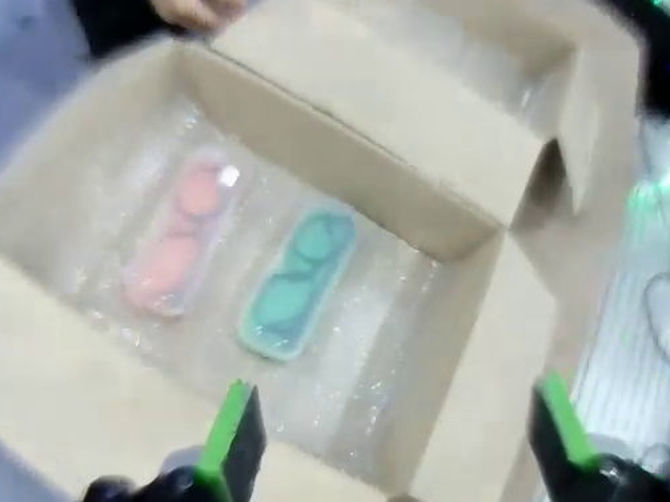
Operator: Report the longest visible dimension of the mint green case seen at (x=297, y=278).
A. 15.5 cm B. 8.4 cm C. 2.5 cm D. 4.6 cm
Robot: A
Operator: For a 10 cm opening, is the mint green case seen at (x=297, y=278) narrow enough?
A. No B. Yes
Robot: B
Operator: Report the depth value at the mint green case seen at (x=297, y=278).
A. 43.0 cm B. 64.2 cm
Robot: A
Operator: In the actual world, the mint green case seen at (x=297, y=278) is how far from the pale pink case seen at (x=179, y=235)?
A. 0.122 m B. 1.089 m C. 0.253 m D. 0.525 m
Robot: A
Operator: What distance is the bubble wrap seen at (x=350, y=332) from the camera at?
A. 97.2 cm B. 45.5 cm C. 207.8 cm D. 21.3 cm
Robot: B
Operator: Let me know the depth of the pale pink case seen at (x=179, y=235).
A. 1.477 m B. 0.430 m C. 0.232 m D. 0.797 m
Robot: B
